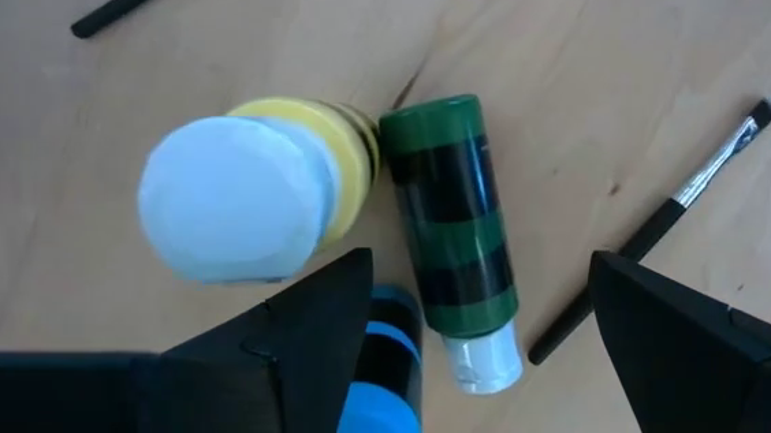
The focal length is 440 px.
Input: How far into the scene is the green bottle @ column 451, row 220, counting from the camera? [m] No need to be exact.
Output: Maybe 0.14 m.
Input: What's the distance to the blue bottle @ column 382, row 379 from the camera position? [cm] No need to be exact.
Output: Roughly 11 cm.
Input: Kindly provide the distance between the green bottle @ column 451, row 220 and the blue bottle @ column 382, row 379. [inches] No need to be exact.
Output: The distance is about 2 in.
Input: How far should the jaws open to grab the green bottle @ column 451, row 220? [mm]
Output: Around 31 mm across.
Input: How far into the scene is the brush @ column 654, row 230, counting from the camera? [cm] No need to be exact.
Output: The depth is 17 cm.
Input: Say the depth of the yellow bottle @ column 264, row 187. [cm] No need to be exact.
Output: 6 cm.
